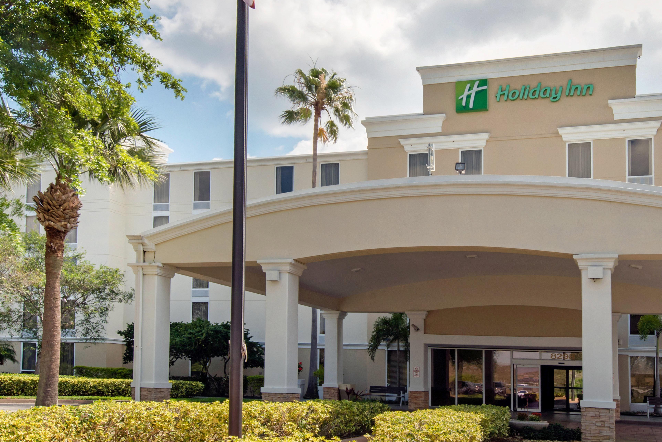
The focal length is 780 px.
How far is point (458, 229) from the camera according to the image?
53.5ft

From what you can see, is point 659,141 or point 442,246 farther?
point 659,141

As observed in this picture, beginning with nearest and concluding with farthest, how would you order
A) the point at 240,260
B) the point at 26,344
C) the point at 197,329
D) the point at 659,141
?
the point at 240,260, the point at 659,141, the point at 197,329, the point at 26,344

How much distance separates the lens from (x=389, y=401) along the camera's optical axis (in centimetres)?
3545

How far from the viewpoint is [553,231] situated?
15697mm

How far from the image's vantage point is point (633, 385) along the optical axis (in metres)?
33.9

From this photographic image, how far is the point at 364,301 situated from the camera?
26663 mm

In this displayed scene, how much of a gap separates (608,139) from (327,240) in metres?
17.5

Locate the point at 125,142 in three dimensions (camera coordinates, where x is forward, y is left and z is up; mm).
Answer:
(24890, 6237, 2442)

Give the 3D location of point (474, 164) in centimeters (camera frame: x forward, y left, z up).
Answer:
(3272, -610, 241)

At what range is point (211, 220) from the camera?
18.6 metres

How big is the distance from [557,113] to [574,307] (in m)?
10.3

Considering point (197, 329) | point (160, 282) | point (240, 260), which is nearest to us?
point (240, 260)

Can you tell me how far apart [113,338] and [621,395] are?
27348 mm

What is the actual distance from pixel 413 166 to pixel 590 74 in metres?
8.37

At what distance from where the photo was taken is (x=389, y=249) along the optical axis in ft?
56.1

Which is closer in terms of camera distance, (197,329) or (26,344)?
(197,329)

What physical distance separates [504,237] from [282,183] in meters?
28.3

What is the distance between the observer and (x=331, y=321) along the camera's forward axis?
90.2 ft

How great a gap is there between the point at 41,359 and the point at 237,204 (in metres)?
13.3

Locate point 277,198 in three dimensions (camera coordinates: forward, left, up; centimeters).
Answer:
(1793, 116, 54)

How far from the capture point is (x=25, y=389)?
33.1 m

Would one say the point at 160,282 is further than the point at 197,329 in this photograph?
No
